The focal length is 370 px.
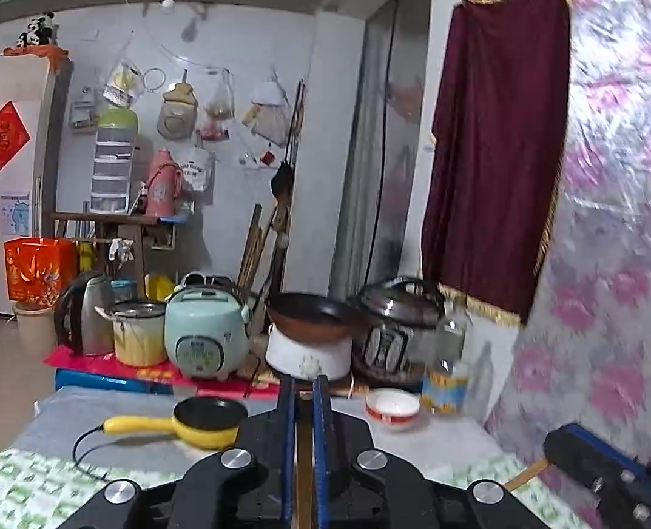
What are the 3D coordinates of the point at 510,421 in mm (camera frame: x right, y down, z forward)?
(433, 352, 730)

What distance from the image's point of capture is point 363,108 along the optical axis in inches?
89.91

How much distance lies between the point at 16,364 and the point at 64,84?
5.852ft

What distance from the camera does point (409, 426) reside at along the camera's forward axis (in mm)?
769

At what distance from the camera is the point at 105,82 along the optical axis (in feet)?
6.348

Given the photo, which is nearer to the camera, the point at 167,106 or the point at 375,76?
the point at 167,106

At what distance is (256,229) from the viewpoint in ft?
7.860

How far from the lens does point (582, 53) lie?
55.7 cm

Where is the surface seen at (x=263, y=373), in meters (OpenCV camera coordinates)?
(-0.160, 0.283, 0.936)

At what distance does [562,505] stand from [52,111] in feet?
9.417

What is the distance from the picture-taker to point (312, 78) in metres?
2.107

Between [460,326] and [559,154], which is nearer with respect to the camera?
[559,154]

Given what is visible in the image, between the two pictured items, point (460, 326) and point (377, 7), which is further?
point (377, 7)

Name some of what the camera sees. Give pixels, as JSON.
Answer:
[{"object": "chopstick", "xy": [302, 486]}]

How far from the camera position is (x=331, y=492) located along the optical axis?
0.070 metres

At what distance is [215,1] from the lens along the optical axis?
6.511ft

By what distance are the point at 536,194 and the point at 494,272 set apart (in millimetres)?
256

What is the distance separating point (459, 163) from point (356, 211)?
1.380m
